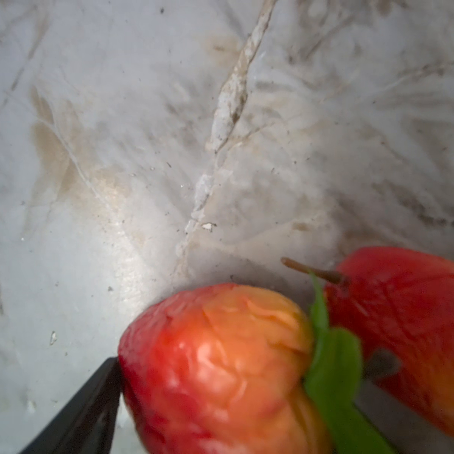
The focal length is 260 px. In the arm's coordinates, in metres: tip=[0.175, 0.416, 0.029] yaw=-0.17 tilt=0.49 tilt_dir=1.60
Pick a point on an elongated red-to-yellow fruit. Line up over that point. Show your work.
Elongated red-to-yellow fruit: at (441, 338)
Spot straight below the gripper: (207, 369)
Gap right in the image ~ 0.060 m
Gap up in the image ~ 0.024 m
Image right, in the arm's axes = (cos(yaw), sin(yaw)) = (cos(-0.17), sin(-0.17)) = (0.986, -0.169)
Image up, in the arm's axes = (-sin(yaw), cos(yaw)) = (0.169, 0.986)
Move = gap right * image right + gap up * image up = 0.060 * (0.986, -0.169) + 0.024 * (0.169, 0.986) = (0.063, 0.014) m
New position = tip + move = (0.175, 0.416) + (0.063, 0.014) = (0.238, 0.430) m
Distance to move = sqrt(0.063**2 + 0.014**2) = 0.065 m
Lined up before the move (within 0.02 m)? 0.065 >= 0.02, so no
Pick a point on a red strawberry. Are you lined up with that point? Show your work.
Red strawberry: at (217, 369)
Spot straight below the gripper: (207, 369)
Gap right in the image ~ 0.006 m
Gap up in the image ~ 0.015 m
Image right, in the arm's axes = (cos(yaw), sin(yaw)) = (cos(-0.17), sin(-0.17)) = (0.986, -0.169)
Image up, in the arm's axes = (-sin(yaw), cos(yaw)) = (0.169, 0.986)
Move = gap right * image right + gap up * image up = 0.006 * (0.986, -0.169) + 0.015 * (0.169, 0.986) = (0.008, 0.014) m
New position = tip + move = (0.175, 0.416) + (0.008, 0.014) = (0.183, 0.430) m
Distance to move = sqrt(0.008**2 + 0.014**2) = 0.016 m
Lined up (within 0.02 m)? 0.016 < 0.02, so yes
